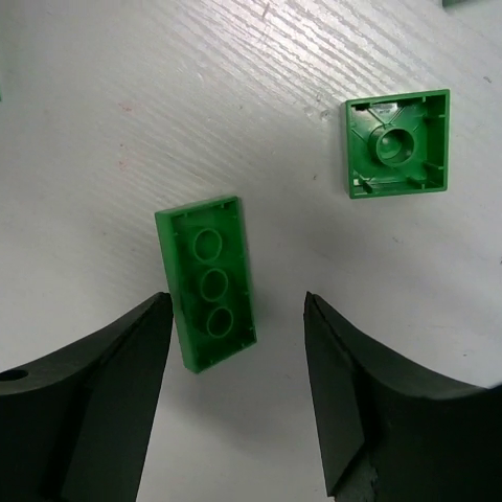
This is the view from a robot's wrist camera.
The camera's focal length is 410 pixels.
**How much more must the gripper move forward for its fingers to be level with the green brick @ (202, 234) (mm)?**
That'd be 23 millimeters.

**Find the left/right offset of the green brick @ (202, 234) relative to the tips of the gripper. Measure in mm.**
Around 13 millimeters to the left.

